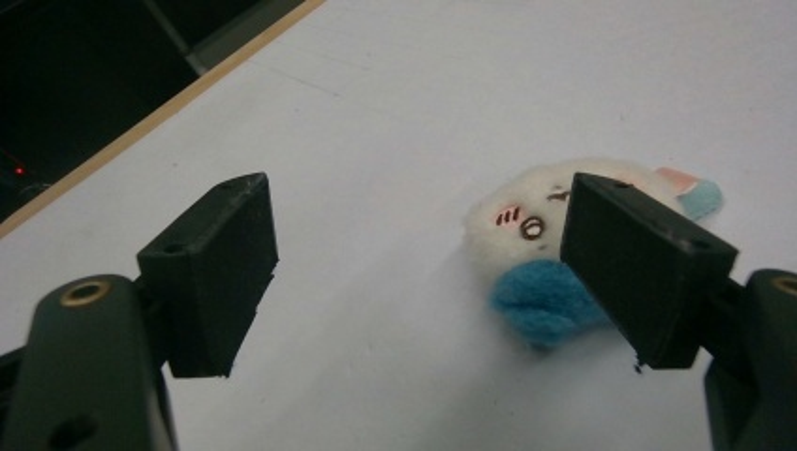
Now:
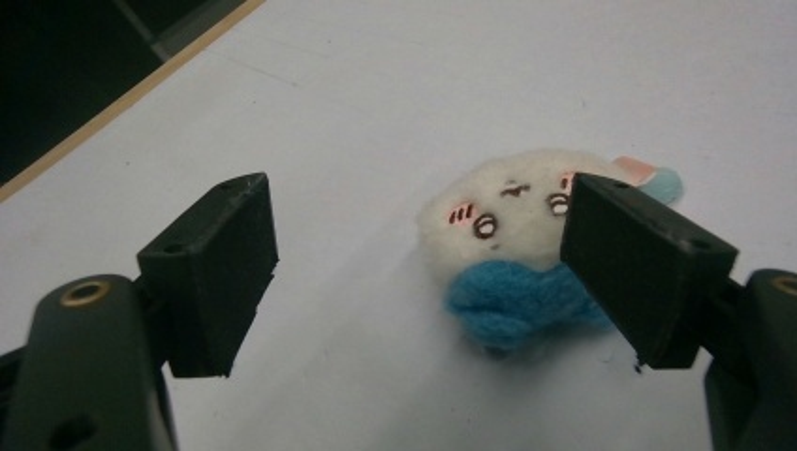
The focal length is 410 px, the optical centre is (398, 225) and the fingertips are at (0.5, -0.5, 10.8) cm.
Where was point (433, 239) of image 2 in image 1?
[480, 240]
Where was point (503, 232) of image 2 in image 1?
[550, 234]
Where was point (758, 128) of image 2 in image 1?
out of view
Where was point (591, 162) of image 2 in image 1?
[635, 171]
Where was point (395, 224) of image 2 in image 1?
[439, 226]
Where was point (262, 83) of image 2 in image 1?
[303, 93]
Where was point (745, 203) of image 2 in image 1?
[786, 216]
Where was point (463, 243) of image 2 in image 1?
[510, 243]
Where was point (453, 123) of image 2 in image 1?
[494, 133]
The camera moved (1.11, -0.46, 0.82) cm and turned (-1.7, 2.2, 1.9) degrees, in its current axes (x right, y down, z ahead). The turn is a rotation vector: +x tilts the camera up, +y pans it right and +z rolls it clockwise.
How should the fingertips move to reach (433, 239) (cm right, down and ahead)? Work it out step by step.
In image 1: (480, 240)
Lens distortion: small
With the camera's turn undone = (480, 240) rotated by (1.7, -2.2, -1.9) degrees = (464, 225)
Disparity in x = 464 − 433 = 31 px
Pixels from centre = 464 − 398 = 66 px
Depth = (focal length × move right − pixels from centre × move ahead) ÷ disparity = (410 × 1.11 − 66 × 0.82) ÷ 31 = (455.1 − 54.12) ÷ 31 = 400.98 ÷ 31 = 12.9 cm
Right of the camera = (x − centre x) × depth ÷ focal length = (433 − 398) × 12.9 ÷ 410 = 1.1 cm
Down from the camera = (y − centre y) × depth ÷ focal length = (239 − 225) × 12.9 ÷ 410 = 0.4 cm
Offset = (right, down, depth) − fingertips = (1.1, 0.4, 12.9) − (0.5, -0.5, 10.8) = (0.6, 0.9, 2.1) cm
Between the fingers? no
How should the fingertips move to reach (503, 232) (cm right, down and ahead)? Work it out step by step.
In image 1: (550, 234)
Lens distortion: small
With the camera's turn undone = (550, 234) rotated by (1.7, -2.2, -1.9) degrees = (532, 217)
Disparity in x = 532 − 503 = 29 px
Pixels from centre = 532 − 398 = 134 px
Depth = (focal length × move right − pixels from centre × move ahead) ÷ disparity = (410 × 1.11 − 134 × 0.82) ÷ 29 = (455.1 − 109.88) ÷ 29 = 345.22 ÷ 29 = 11.9 cm
Right of the camera = (x − centre x) × depth ÷ focal length = (503 − 398) × 11.9 ÷ 410 = 3.0 cm
Down from the camera = (y − centre y) × depth ÷ focal length = (232 − 225) × 11.9 ÷ 410 = 0.2 cm
Offset = (right, down, depth) − fingertips = (3.0, 0.2, 11.9) − (0.5, -0.5, 10.8) = (2.5, 0.7, 1.1) cm
Between the fingers? maybe
